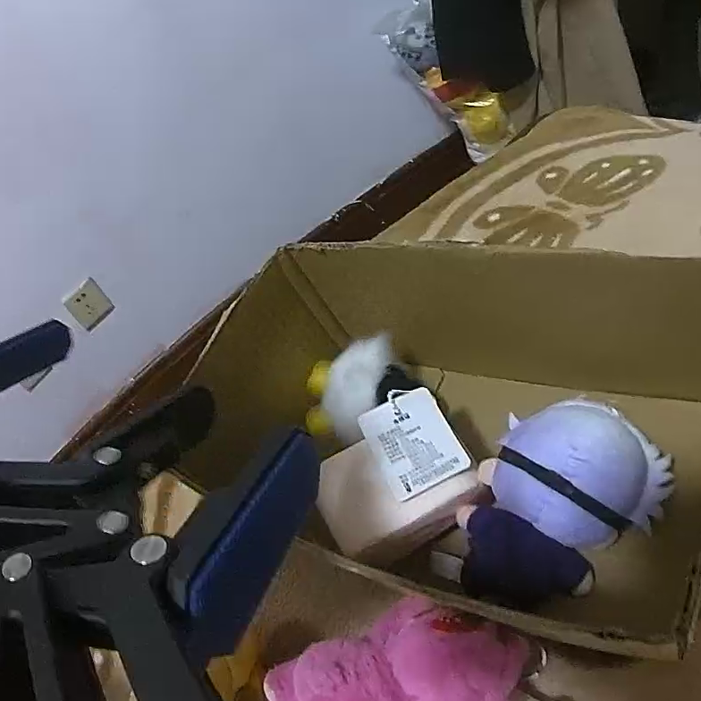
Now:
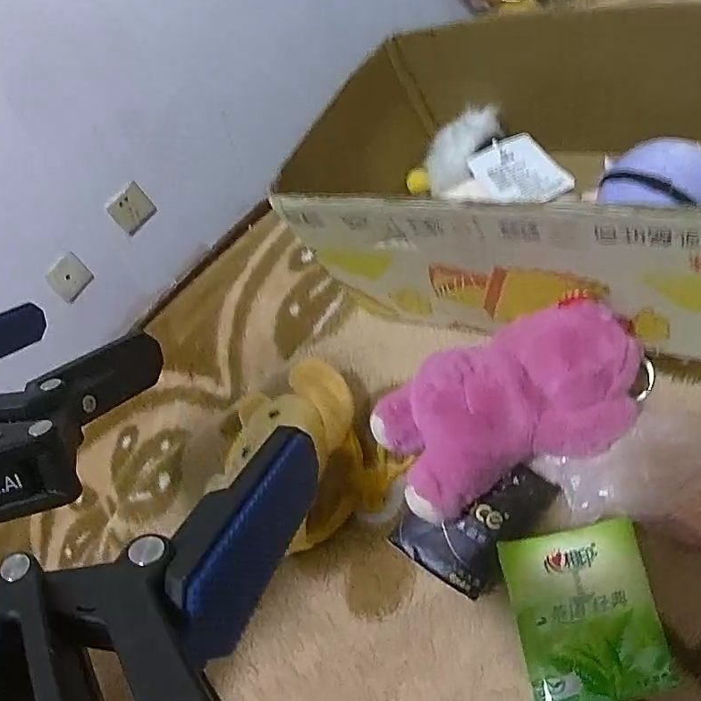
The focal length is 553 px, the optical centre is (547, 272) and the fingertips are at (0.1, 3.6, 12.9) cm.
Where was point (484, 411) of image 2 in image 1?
out of view
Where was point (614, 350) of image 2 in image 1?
[488, 672]
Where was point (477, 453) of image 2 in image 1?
out of view
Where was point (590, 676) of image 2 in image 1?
out of view
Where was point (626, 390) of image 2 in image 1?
[504, 697]
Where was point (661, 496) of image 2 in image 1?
out of view
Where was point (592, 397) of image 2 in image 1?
out of view
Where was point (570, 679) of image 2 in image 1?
out of view
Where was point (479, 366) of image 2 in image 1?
[352, 676]
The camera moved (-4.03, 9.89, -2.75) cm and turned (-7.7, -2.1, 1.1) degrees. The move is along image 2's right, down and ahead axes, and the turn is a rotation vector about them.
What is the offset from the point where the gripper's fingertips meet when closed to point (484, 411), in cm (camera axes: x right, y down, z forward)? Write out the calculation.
In image 1: out of view, so can't triangulate
Estimated depth ≈ 20.4 cm
Right of the camera ≈ -2.4 cm
Down from the camera ≈ 5.3 cm
Offset = (right, down, depth) - fingertips = (-2.4, 5.3, 20.4) - (0.1, 3.6, 12.9) = (-2.5, 1.7, 7.5) cm
Would the fingertips close on that exact spot? no
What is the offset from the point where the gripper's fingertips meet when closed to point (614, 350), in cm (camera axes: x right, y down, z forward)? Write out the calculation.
In image 1: (488, 672)
Lens distortion: too large to triangulate
Estimated depth ≈ 21.6 cm
Right of the camera = (x - centre x) × depth / focal length = (614 - 547) × 21.6 / 553 = 2.6 cm
Down from the camera = (y - centre y) × depth / focal length = (350 - 272) × 21.6 / 553 = 3.0 cm
Offset = (right, down, depth) - fingertips = (2.6, 3.0, 21.6) - (0.1, 3.6, 12.9) = (2.5, -0.6, 8.7) cm
Would the fingertips close on that exact spot? no
